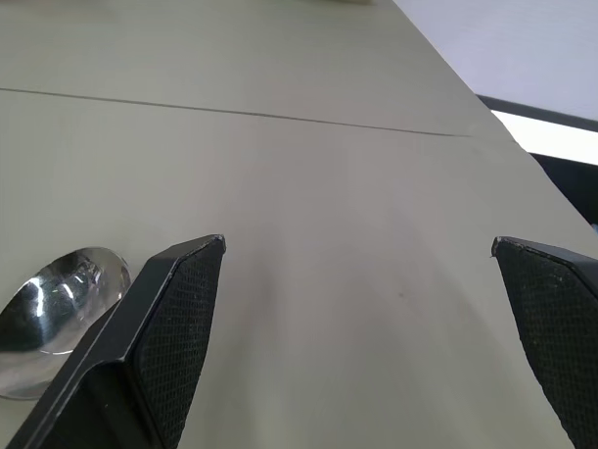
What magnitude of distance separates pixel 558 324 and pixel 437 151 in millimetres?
221

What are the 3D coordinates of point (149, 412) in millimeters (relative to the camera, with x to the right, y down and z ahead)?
(-24, 30, 61)

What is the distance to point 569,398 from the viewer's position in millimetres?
72

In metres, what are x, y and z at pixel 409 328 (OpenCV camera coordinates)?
(0.042, 0.040, 0.147)

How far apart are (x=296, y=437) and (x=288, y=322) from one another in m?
0.039

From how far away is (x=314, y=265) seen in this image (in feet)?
0.534

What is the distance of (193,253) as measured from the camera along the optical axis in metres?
0.082

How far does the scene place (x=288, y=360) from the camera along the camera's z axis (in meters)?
0.127

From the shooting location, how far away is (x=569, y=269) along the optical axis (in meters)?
0.073

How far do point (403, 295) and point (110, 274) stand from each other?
0.373ft

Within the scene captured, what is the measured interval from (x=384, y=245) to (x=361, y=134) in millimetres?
112

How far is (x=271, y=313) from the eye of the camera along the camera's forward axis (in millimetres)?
139

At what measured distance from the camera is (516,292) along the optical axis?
91 mm

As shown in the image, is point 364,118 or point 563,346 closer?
point 563,346

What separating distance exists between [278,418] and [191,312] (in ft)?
0.178

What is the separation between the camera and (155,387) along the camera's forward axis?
0.062 metres

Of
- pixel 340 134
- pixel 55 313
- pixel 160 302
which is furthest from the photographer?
pixel 340 134

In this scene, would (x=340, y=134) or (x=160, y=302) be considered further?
(x=340, y=134)

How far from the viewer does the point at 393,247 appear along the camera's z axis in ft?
0.601

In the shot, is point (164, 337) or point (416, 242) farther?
point (416, 242)

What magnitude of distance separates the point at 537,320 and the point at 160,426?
0.257 feet

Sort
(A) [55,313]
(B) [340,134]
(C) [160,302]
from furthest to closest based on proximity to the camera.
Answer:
(B) [340,134]
(A) [55,313]
(C) [160,302]

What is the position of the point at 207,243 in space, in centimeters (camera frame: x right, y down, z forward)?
(-2.2, 0.5, 9.2)
